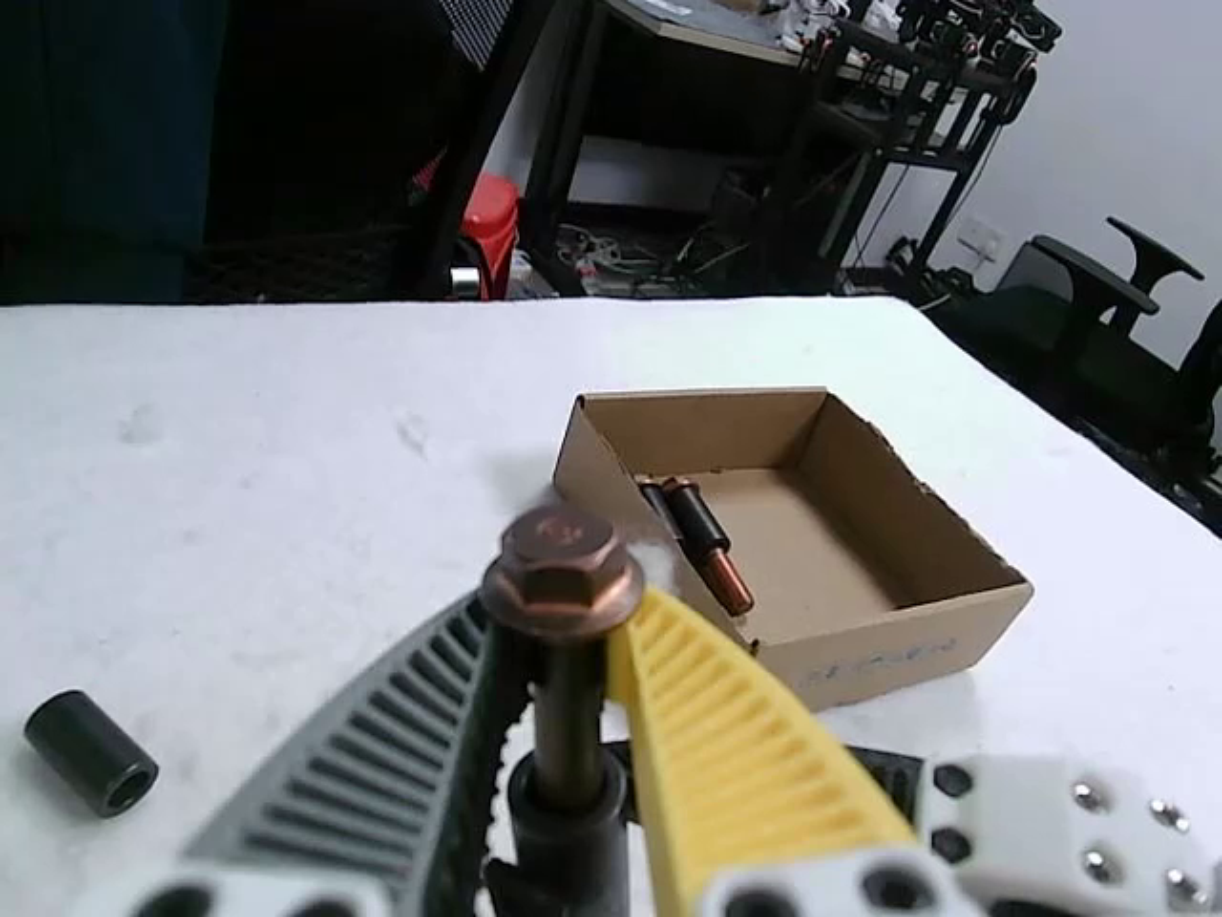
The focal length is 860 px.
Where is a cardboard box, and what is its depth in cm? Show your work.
Position in the image: (881, 591)
Opposite edges: (640, 394), (960, 670)
Apparent size = sqrt((960 - 640)**2 + (670 - 394)**2) = 423 px
Real size ~ 18.2 cm
Depth = focal length * real size / apparent size = 860 * 18.2 / 423 = 37.0 cm
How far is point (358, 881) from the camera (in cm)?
7.6
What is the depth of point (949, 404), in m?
0.612
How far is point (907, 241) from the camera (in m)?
3.331
